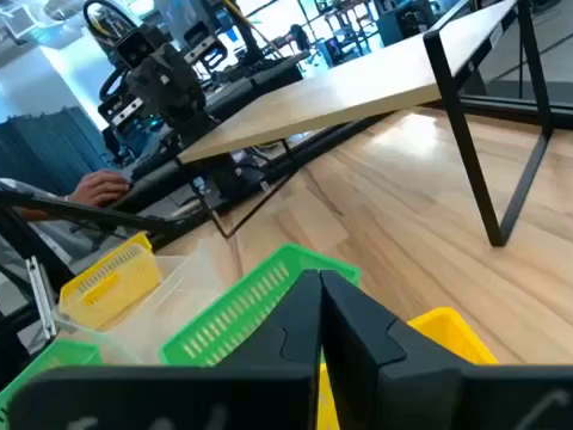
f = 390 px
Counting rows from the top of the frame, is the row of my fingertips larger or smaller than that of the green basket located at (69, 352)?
smaller
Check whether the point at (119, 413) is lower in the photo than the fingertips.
yes
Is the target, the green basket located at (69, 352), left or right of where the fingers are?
left
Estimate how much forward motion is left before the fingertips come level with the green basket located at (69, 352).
26.1 cm
